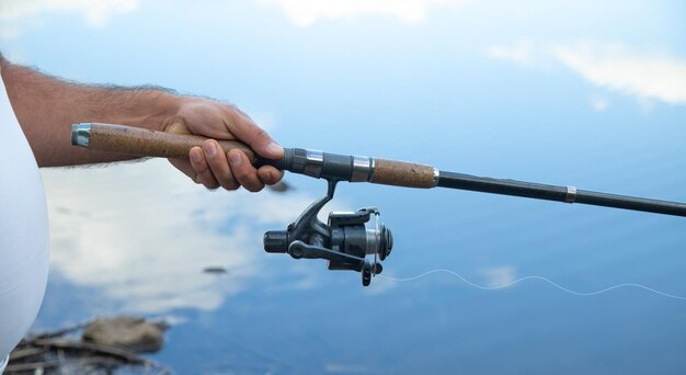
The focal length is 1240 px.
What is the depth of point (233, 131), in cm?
121.1
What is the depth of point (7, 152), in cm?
105.8
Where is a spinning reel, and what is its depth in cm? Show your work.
Pixel: (335, 238)
Edge pixels: (265, 233), (392, 246)
Size in pixels = √((392 - 265)² + (246 - 233)²) = 128 px
Real size ≈ 12.5 cm
Distance = focal length × real size / size in pixels = 1240 × 12.5 / 128 = 121.1 cm
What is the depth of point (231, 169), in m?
1.195
